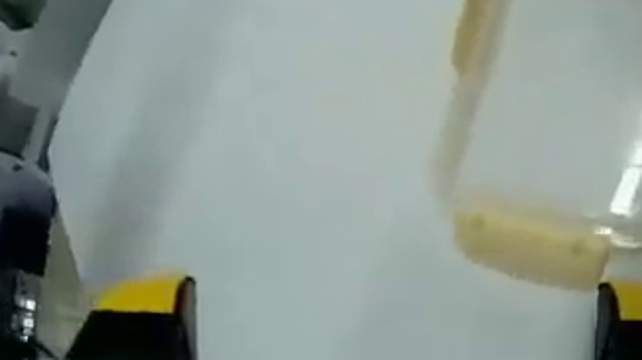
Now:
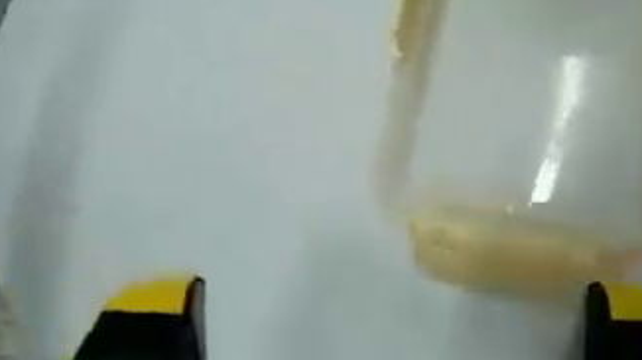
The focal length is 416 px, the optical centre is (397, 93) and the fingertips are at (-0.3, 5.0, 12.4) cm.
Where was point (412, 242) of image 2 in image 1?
[462, 238]
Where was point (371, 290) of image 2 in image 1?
[424, 279]
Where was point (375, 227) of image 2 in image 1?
[431, 223]
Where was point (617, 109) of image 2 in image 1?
[641, 117]
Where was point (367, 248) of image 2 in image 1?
[422, 243]
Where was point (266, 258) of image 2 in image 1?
[333, 252]
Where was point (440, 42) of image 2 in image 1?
[493, 62]
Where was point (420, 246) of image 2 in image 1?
[468, 240]
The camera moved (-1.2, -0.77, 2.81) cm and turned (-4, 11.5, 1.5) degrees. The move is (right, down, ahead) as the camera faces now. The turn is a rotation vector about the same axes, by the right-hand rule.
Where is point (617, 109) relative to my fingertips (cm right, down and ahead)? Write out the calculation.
Same point in image 1: (641, 117)
Lens distortion: too large to triangulate
Estimated depth ≈ 13.6 cm
Right of the camera ≈ 8.0 cm
Down from the camera ≈ 0.6 cm
Offset = (right, down, depth) - fingertips = (8.0, 0.6, 13.6) - (-0.3, 5.0, 12.4) = (8.3, -4.4, 1.2) cm
If I closed now, would that point be between the fingertips? no
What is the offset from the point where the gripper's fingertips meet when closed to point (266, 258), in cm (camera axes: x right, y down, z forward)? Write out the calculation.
Same point in image 1: (333, 252)
Lens distortion: too large to triangulate
Estimated depth ≈ 16.7 cm
Right of the camera ≈ -5.8 cm
Down from the camera ≈ 7.3 cm
Offset = (right, down, depth) - fingertips = (-5.8, 7.3, 16.7) - (-0.3, 5.0, 12.4) = (-5.5, 2.3, 4.3) cm
If I closed now, would that point be between the fingertips? no
